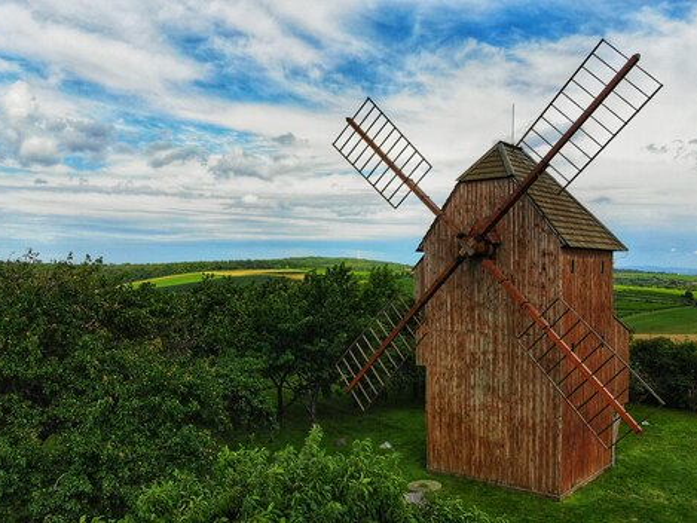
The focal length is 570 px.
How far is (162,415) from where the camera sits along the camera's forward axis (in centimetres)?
1484

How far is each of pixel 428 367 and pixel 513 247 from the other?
16.9ft

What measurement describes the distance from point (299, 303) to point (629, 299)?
6040cm

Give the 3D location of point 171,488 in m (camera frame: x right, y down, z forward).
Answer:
(-2.30, 2.95, 7.34)

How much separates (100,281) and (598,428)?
17124 mm

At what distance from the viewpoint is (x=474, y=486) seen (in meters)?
18.4

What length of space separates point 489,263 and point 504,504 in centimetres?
713

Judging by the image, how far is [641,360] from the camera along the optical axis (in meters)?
32.5

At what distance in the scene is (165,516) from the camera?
6797 mm

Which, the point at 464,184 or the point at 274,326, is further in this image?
the point at 274,326

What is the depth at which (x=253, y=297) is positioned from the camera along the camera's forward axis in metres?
26.6

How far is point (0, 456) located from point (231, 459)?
8.27 meters

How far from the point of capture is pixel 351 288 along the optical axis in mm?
31369

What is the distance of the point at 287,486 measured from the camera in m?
6.45

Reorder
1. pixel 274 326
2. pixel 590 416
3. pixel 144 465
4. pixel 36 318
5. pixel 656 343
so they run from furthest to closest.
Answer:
pixel 656 343
pixel 274 326
pixel 590 416
pixel 36 318
pixel 144 465

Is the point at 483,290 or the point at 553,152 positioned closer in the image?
the point at 553,152

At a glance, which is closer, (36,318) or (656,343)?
(36,318)

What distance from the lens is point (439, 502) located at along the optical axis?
6.78 m

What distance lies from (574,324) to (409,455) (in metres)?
8.88

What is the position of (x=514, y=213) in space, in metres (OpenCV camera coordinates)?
(5.10, -1.48, 17.69)

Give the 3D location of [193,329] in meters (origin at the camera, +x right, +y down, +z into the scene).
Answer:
(-6.11, 2.67, 22.36)

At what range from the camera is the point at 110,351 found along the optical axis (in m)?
15.7

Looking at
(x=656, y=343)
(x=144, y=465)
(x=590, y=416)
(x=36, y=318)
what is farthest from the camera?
(x=656, y=343)
